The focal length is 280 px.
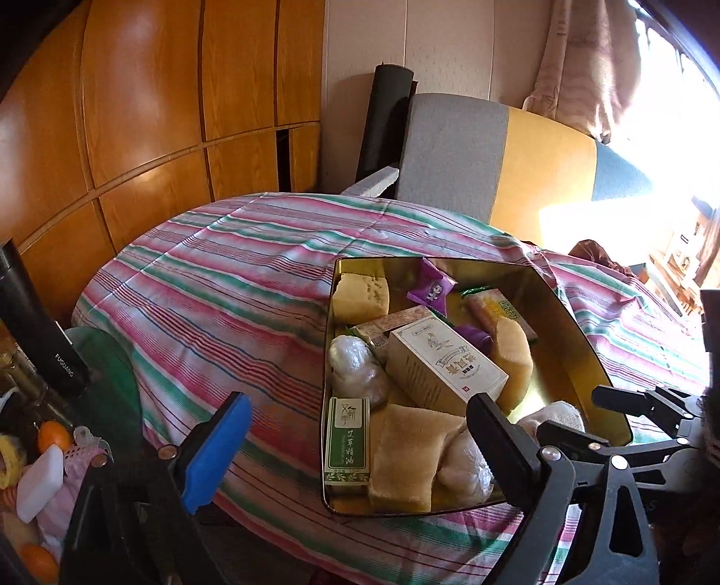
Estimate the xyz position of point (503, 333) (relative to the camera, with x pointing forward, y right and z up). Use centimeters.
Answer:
(22.7, 13.2, -1.7)

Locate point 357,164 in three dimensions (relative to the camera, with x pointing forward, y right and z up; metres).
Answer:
(1.230, -0.006, 0.747)

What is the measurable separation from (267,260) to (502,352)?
13.76 inches

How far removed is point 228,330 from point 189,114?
28.24 inches

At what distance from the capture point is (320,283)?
36.6 centimetres

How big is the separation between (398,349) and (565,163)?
101.5 centimetres

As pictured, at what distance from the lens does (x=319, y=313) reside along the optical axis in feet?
1.06

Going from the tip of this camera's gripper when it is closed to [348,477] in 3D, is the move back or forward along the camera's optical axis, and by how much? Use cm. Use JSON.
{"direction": "forward", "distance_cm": 2.7}

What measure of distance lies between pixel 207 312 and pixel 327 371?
0.678ft

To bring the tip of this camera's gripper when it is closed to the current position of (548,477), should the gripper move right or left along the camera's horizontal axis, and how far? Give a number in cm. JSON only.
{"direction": "right", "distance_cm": 5.1}

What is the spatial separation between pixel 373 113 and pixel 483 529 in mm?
1264

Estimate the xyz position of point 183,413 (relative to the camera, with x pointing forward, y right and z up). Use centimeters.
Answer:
(21.3, -16.5, -9.3)

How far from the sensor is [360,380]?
0.22m

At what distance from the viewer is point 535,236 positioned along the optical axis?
855 mm

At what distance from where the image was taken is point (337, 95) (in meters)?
1.05

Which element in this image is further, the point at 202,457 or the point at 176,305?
the point at 176,305

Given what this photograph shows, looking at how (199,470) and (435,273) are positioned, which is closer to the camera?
(199,470)

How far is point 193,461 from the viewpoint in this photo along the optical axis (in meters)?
0.06

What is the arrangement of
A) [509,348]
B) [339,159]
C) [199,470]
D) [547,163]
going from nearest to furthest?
[199,470] < [509,348] < [547,163] < [339,159]

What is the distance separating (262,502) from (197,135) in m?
0.90

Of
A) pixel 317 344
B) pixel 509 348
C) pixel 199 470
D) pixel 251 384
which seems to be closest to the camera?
pixel 199 470

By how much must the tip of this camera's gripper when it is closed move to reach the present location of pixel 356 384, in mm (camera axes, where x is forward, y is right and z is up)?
(91, -1, -22)

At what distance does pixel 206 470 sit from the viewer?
0.212 ft

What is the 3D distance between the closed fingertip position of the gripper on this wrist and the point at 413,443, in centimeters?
6.1

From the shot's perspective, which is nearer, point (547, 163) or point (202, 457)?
point (202, 457)

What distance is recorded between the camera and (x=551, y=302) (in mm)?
286

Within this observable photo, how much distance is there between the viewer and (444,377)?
19.2 cm
